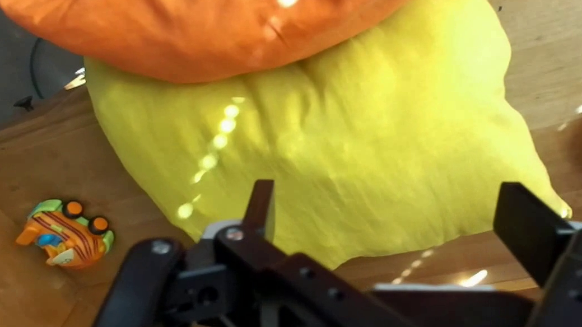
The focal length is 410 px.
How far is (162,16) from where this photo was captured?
0.301m

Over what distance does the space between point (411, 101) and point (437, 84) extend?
24 mm

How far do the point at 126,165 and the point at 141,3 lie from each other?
216 mm

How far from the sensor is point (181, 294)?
112 mm

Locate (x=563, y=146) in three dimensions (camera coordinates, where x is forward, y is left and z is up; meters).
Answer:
(0.492, -0.334, 0.021)

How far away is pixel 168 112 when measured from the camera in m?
0.407

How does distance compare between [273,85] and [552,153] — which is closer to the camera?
[273,85]

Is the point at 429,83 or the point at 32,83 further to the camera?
the point at 32,83

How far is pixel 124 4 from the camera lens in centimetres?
30.4

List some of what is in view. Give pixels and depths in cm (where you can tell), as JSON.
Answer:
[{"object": "yellow pillow", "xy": [348, 145]}, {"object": "orange pillow", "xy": [213, 16], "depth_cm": 29.4}]

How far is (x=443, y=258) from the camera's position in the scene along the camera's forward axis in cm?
62.7

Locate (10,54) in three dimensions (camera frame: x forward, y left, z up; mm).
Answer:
(1389, 929, 364)

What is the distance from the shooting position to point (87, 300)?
765 millimetres

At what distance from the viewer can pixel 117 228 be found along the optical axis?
0.666 meters

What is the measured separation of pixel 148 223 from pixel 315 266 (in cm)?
60.9

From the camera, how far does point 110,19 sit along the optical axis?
309mm

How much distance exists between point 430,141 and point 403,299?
246 millimetres

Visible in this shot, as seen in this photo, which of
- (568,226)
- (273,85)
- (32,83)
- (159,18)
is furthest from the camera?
(32,83)
